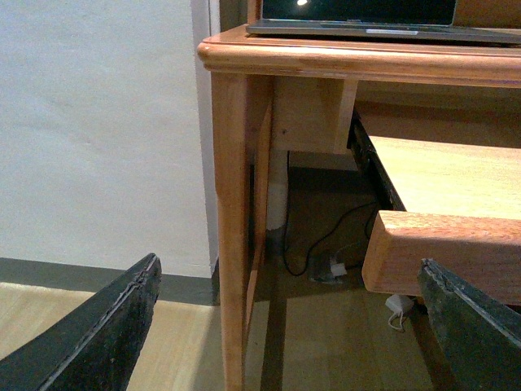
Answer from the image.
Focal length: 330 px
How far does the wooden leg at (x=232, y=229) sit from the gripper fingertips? The fingertips are 320 millimeters from the wooden leg at (x=232, y=229).
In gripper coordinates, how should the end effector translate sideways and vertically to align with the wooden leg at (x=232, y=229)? The sideways and vertical offset from the gripper's axis to the wooden leg at (x=232, y=229) is 44 millimeters to the left and 172 millimeters down.
